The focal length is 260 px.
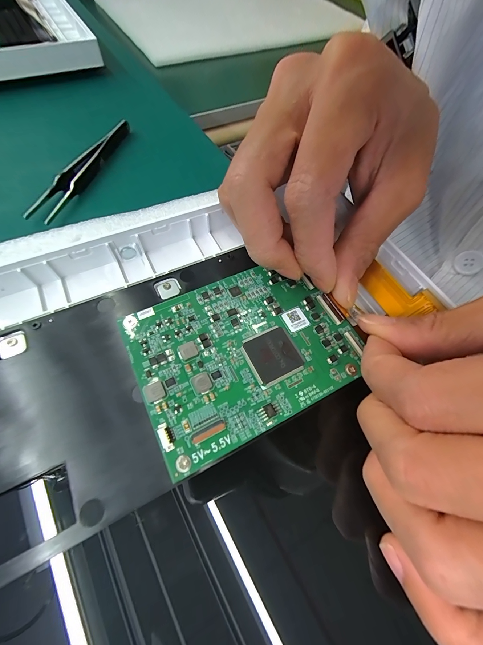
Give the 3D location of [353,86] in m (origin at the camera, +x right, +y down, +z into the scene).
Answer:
(0.037, -0.077, 0.086)

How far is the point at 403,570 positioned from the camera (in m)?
0.080

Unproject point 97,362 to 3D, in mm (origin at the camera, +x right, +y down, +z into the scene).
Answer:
(-61, 17, 111)

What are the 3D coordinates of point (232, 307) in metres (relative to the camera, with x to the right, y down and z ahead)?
(-0.004, -0.007, 0.123)

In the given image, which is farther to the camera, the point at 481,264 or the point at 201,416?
the point at 481,264

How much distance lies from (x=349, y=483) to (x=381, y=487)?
0.098 feet

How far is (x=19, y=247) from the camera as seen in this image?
14.6 cm

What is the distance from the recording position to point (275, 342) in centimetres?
11.4

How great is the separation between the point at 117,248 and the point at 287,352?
10.1 cm

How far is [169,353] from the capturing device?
111mm

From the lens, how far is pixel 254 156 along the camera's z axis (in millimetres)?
96

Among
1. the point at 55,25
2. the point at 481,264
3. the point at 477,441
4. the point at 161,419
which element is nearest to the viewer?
the point at 477,441

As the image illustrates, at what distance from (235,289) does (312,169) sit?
0.058m

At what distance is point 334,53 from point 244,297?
90 mm

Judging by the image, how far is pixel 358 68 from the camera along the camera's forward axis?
0.084m

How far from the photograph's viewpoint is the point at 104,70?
0.264 meters

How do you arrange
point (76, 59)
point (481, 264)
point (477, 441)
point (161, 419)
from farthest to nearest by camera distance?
point (76, 59) > point (481, 264) > point (161, 419) > point (477, 441)

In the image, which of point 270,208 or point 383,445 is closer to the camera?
point 383,445

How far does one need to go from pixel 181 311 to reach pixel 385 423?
9.0 cm

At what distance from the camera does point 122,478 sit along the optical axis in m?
0.093

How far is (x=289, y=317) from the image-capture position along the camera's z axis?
0.123 m

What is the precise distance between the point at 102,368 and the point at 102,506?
0.049 m

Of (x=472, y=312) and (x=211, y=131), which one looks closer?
(x=472, y=312)
